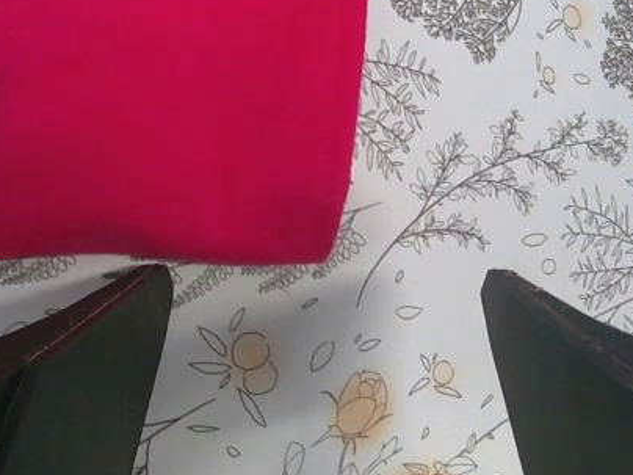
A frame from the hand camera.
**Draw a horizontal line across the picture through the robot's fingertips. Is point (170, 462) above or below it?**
below

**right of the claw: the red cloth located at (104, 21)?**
no

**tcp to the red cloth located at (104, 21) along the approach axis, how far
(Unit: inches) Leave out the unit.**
1.4

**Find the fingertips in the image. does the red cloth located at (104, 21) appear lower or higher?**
higher

